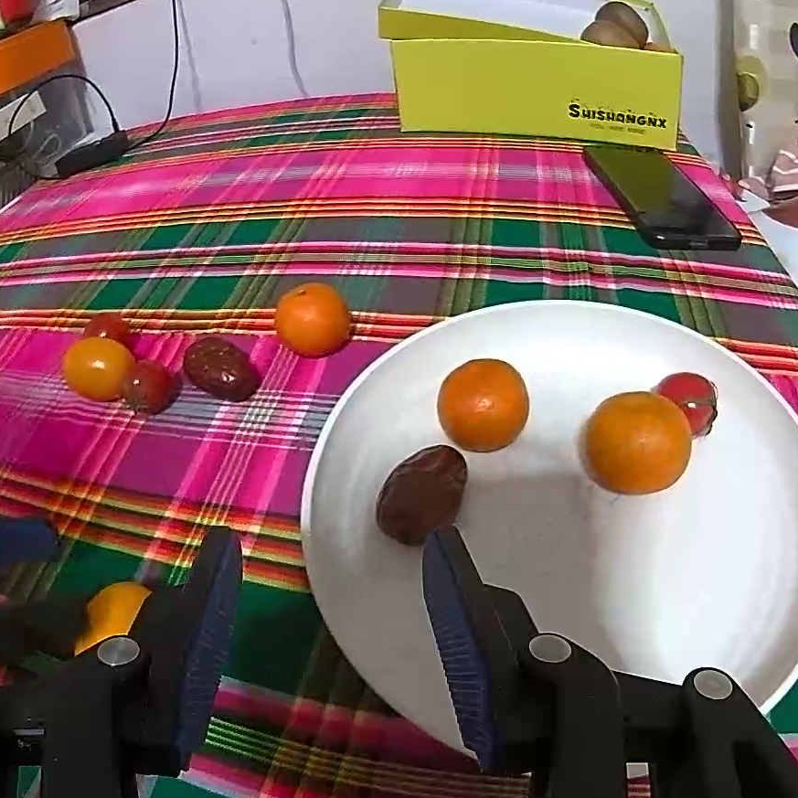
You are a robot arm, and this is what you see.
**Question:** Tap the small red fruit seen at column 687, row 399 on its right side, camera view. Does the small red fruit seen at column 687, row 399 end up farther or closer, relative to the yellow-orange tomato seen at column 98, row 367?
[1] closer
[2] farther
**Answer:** [1] closer

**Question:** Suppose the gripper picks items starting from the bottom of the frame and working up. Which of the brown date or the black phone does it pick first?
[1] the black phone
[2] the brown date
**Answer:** [2] the brown date

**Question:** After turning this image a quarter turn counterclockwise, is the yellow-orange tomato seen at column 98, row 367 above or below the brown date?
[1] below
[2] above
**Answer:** [1] below

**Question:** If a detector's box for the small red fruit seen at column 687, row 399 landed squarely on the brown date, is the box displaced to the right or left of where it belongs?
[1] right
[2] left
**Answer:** [2] left

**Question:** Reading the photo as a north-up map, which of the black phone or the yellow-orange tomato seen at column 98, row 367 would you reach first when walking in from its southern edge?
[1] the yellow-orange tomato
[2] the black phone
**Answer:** [1] the yellow-orange tomato

